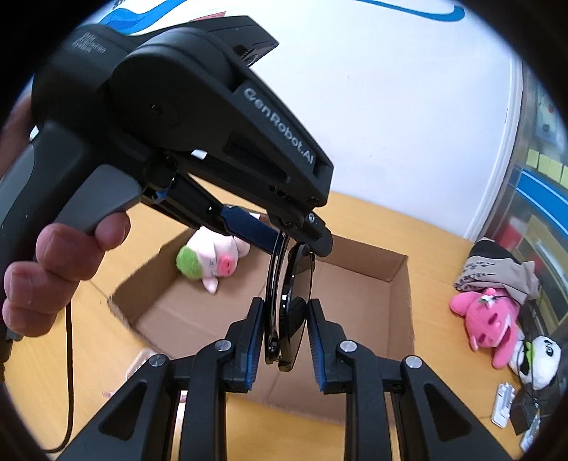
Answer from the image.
Give the depth of the surface at 361,250 relative to the camera. In mm, please.
It's roughly 442 mm from the lens.
Is the surface at 158,282 less than 200 mm away from where the picture was taken? Reply YES or NO.
NO
What depth would a depth sensor at the camera report for the surface at 290,432 (mm)?
Somewhere near 209 mm.
